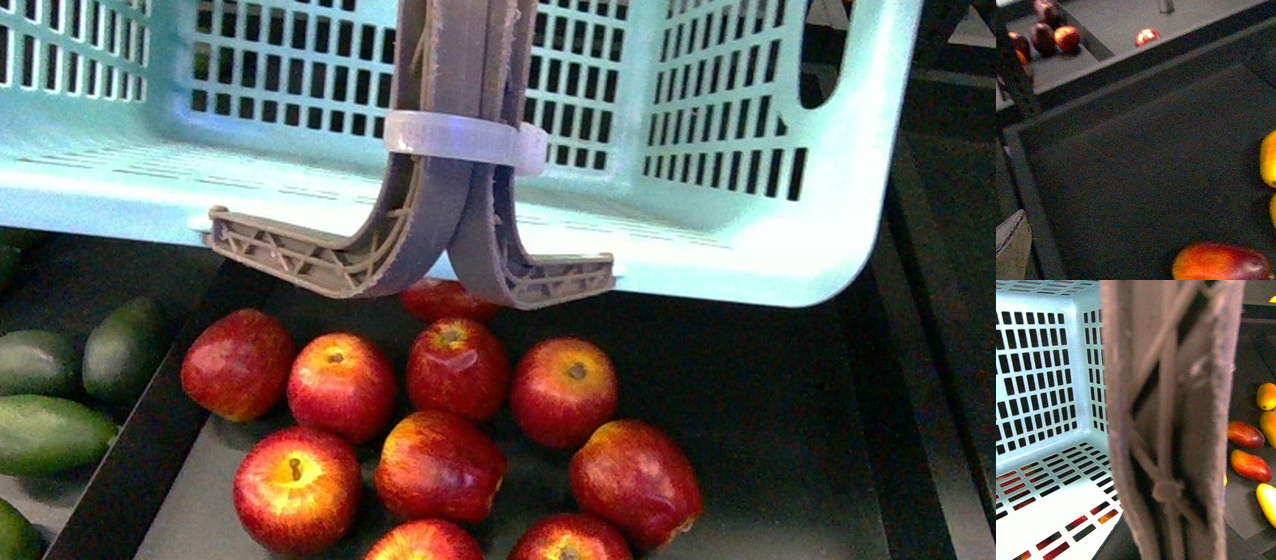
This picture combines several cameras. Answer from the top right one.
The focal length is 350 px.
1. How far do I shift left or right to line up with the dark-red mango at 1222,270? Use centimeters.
About 9.5 cm to the right.
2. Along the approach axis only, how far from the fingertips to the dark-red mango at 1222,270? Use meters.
0.210 m forward.
